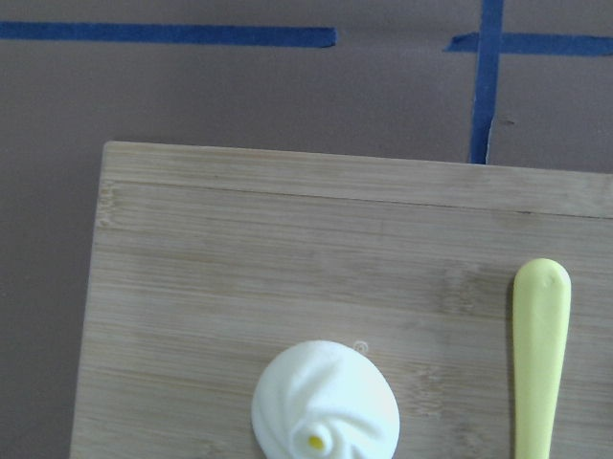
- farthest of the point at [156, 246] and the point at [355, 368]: The point at [156, 246].
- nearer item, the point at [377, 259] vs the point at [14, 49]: The point at [377, 259].
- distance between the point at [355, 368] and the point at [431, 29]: 15.8 centimetres.
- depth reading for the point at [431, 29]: 20.9 centimetres.
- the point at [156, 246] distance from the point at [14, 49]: 13.9 centimetres.
